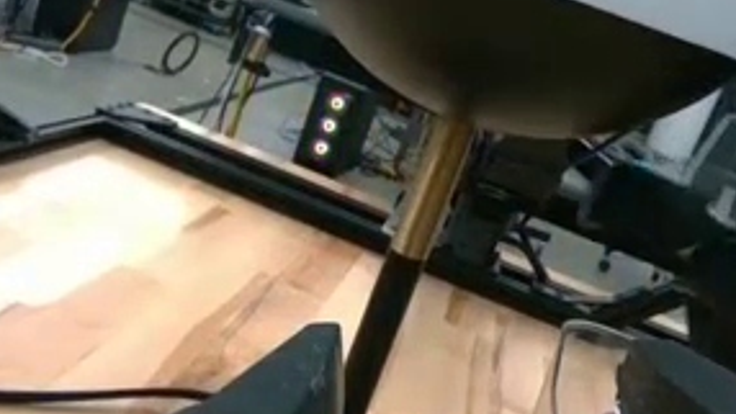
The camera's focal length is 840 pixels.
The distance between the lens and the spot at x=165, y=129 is 37 inches.
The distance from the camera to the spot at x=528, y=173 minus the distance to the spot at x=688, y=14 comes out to 20 inches.
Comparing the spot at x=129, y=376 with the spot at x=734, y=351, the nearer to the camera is the spot at x=734, y=351.
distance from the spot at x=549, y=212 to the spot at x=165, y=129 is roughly 17 inches
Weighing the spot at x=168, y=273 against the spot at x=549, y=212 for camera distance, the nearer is the spot at x=168, y=273.
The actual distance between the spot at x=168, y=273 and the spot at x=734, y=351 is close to 17 inches.
